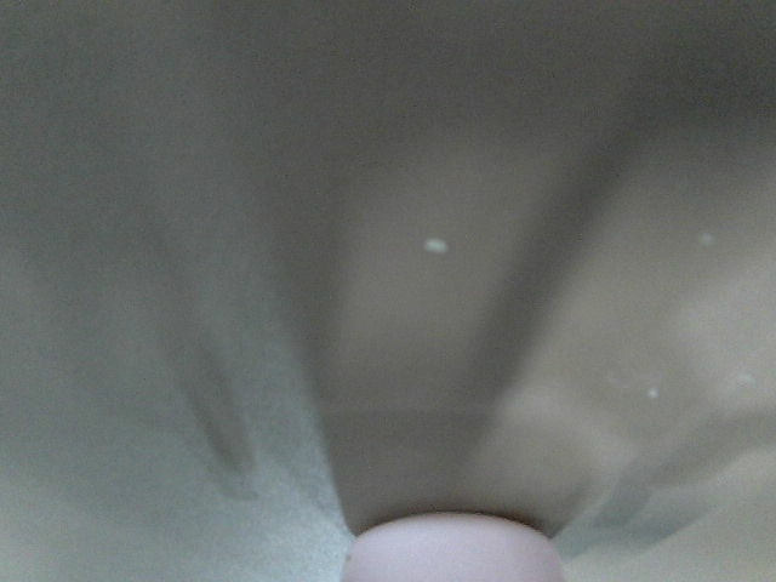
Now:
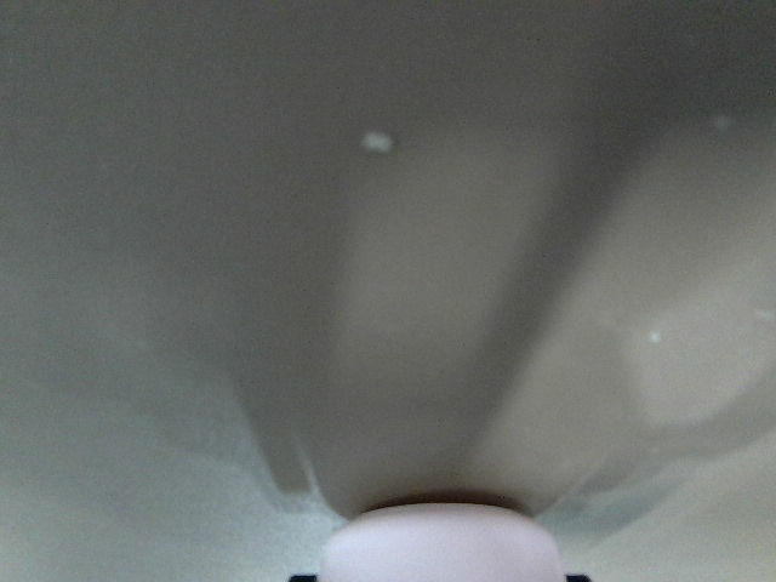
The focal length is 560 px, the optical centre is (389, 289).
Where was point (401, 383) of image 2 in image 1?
[436, 415]
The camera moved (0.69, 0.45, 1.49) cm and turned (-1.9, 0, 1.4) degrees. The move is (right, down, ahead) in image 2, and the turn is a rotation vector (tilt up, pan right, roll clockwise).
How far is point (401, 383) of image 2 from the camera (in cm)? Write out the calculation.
Same point in image 1: (436, 415)
Lens distortion: small
Corrected for the turn = (436, 415) rotated by (1.9, 0, -1.4) degrees = (438, 394)
Shift in x = 438 - 401 = 37 px
Pixels from centre = 438 - 389 = 49 px
Depth = (focal length * move right - pixels from centre * move ahead) / shift = (560 * 0.69 - 49 * 1.49) / 37 = (386.4 - 73.01) / 37 = 313.39 / 37 = 8.5 cm
